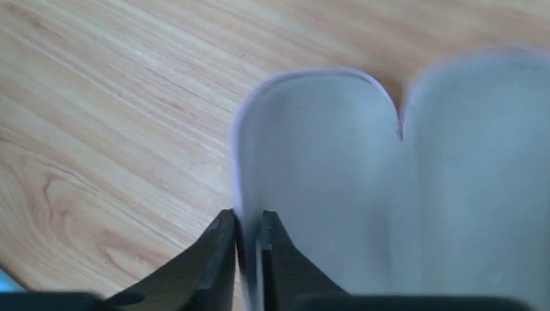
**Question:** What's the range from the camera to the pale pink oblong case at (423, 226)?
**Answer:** 15.7 cm

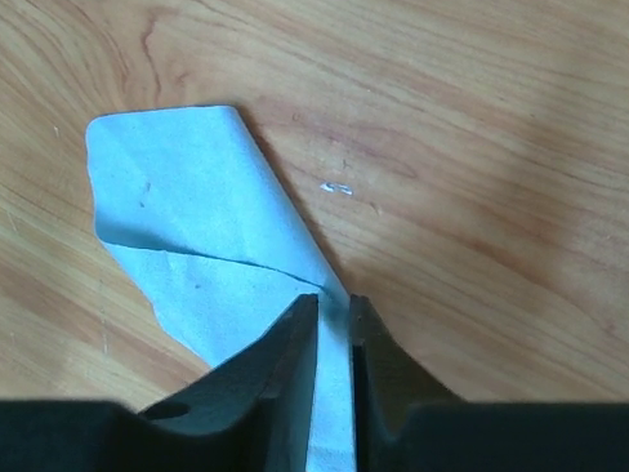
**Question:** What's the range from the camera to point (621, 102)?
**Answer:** 12.1 cm

